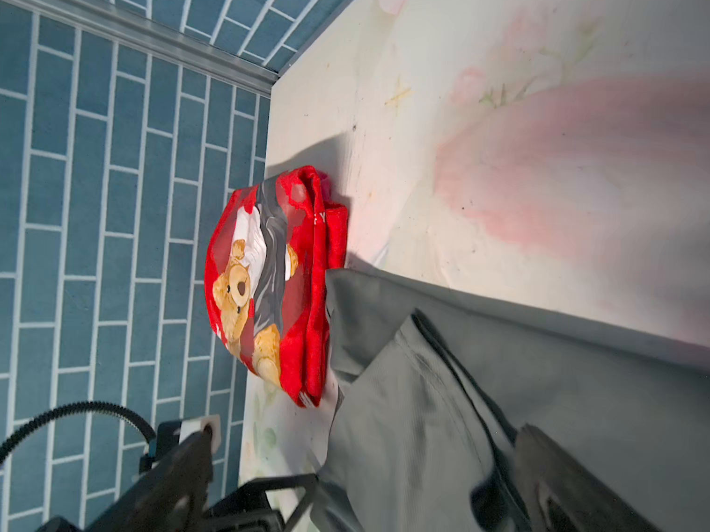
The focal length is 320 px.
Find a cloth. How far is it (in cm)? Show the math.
Position in the image: (281, 233)
Opposite edges: (256, 374), (289, 171)
Size in the image = √((289 - 256)² + (374 - 171)²) = 206 px
Physical size ≈ 20.1 cm
Distance = focal length × physical size / size in the image = 320 × 20.1 / 206 = 31.2 cm
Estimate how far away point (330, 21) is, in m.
0.359
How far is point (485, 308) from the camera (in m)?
0.174
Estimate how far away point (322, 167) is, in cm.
34.2
